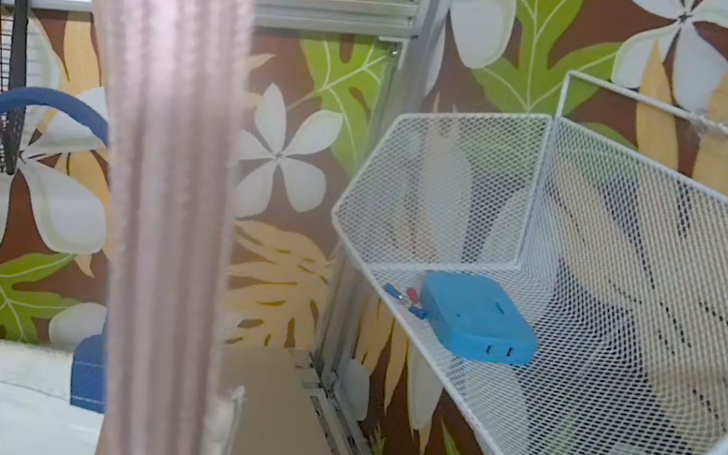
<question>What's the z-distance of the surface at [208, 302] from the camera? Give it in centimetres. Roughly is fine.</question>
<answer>5 centimetres</answer>
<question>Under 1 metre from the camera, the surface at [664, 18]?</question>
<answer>yes</answer>
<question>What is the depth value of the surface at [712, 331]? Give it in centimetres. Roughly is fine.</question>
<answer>41 centimetres</answer>
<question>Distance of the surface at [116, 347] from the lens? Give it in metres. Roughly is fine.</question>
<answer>0.05 metres</answer>
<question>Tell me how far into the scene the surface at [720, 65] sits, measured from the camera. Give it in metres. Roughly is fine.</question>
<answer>0.40 metres</answer>
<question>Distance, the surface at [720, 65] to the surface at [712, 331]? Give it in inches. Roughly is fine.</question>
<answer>5 inches</answer>
